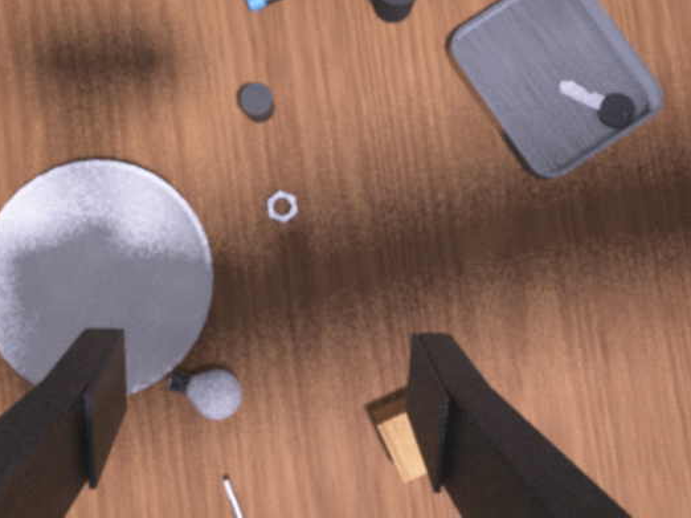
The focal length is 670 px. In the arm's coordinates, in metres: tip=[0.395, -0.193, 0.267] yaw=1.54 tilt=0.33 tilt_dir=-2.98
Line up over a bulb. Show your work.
Bulb: pixel (209, 392)
Going straight down, the gripper lands at: (292, 311)
Error right in the image ≈ -0.044 m
Error up in the image ≈ -0.042 m
Image right, in the arm's axes = (cos(yaw), sin(yaw)) = (cos(1.54), sin(1.54)) = (0.031, 1.000)
Image up, in the arm's axes = (-sin(yaw), cos(yaw)) = (-1.000, 0.031)
Move = error right × image right + error up × image up = -0.044 × (0.031, 1.000) + (-0.042) × (-1.000, 0.031) = (0.041, -0.045) m
Goal = tip + move = (0.395, -0.193) + (0.041, -0.045) = (0.436, -0.238) m
Length of the move = √(0.041² + (-0.045)²) = 0.061 m
Lined up before moving (within 0.02 m)? 0.061 ≥ 0.02, so no
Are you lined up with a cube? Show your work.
Cube: pixel (400, 439)
Going straight down, the gripper lands at: (292, 311)
Error right in the image ≈ 0.059 m
Error up in the image ≈ -0.063 m
Image right, in the arm's axes = (cos(yaw), sin(yaw)) = (cos(1.54), sin(1.54)) = (0.031, 1.000)
Image up, in the arm's axes = (-sin(yaw), cos(yaw)) = (-1.000, 0.031)
Move = error right × image right + error up × image up = 0.059 × (0.031, 1.000) + (-0.063) × (-1.000, 0.031) = (0.065, 0.057) m
Goal = tip + move = (0.395, -0.193) + (0.065, 0.057) = (0.460, -0.136) m
Length of the move = √(0.065² + 0.057²) = 0.086 m
Lined up (within 0.02 m)? 0.086 ≥ 0.02, so no
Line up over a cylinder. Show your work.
Cylinder: pixel (257, 102)
Going straight down, the gripper lands at: (292, 311)
Error right in the image ≈ -0.020 m
Error up in the image ≈ 0.118 m
Image right, in the arm's axes = (cos(yaw), sin(yaw)) = (cos(1.54), sin(1.54)) = (0.031, 1.000)
Image up, in the arm's axes = (-sin(yaw), cos(yaw)) = (-1.000, 0.031)
Move = error right × image right + error up × image up = -0.020 × (0.031, 1.000) + 0.118 × (-1.000, 0.031) = (-0.119, -0.016) m
Goal = tip + move = (0.395, -0.193) + (-0.119, -0.016) = (0.276, -0.209) m
Length of the move = √((-0.119)² + (-0.016)²) = 0.120 m
Lined up before moving (within 0.02 m)? 0.120 ≥ 0.02, so no
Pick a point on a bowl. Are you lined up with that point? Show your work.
Bowl: pixel (95, 269)
Going straight down, the gripper lands at: (292, 311)
Error right in the image ≈ -0.116 m
Error up in the image ≈ 0.022 m
Image right, in the arm's axes = (cos(yaw), sin(yaw)) = (cos(1.54), sin(1.54)) = (0.031, 1.000)
Image up, in the arm's axes = (-sin(yaw), cos(yaw)) = (-1.000, 0.031)
Move = error right × image right + error up × image up = -0.116 × (0.031, 1.000) + 0.022 × (-1.000, 0.031) = (-0.026, -0.115) m
Goal = tip + move = (0.395, -0.193) + (-0.026, -0.115) = (0.369, -0.308) m
Length of the move = √((-0.026)² + (-0.115)²) = 0.118 m
Lined up (within 0.02 m)? 0.118 ≥ 0.02, so no
